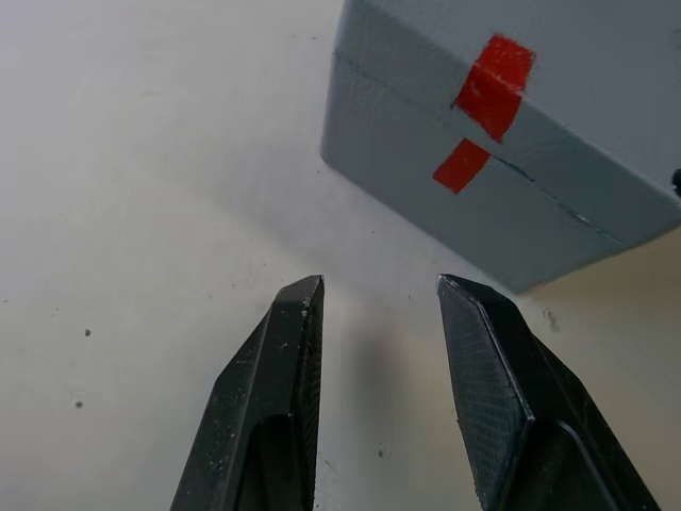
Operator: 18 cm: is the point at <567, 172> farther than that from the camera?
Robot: Nope.
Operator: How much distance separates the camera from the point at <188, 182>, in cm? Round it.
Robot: 12
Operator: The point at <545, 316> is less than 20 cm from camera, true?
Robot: Yep.
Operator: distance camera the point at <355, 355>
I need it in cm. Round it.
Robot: 11
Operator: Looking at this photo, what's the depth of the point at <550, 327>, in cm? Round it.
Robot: 12
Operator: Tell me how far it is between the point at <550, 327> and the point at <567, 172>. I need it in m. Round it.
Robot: 0.06
